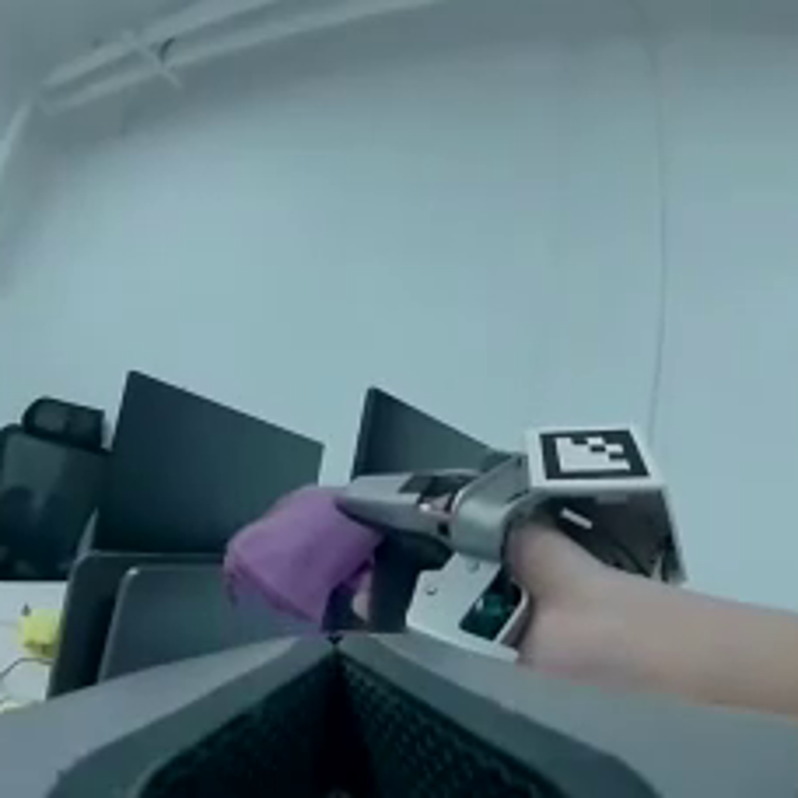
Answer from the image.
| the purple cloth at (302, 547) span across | 0.069 m. |
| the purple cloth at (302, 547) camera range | 0.327 m. |
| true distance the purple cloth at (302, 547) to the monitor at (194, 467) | 0.470 m. |
